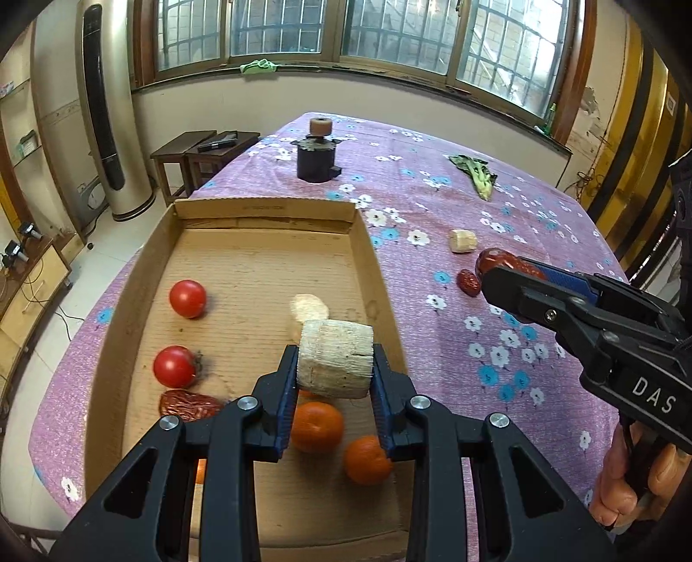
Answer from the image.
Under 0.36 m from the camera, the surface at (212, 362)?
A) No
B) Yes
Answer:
B)
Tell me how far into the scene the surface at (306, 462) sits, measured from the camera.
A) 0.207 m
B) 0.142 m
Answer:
B)
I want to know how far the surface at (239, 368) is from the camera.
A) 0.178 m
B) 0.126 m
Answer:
A)
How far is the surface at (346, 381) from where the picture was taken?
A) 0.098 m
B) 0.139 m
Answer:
A)
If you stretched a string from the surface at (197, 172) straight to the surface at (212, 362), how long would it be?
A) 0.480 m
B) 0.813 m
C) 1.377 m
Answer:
C)
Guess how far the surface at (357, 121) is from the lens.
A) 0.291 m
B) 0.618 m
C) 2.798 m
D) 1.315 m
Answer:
B)
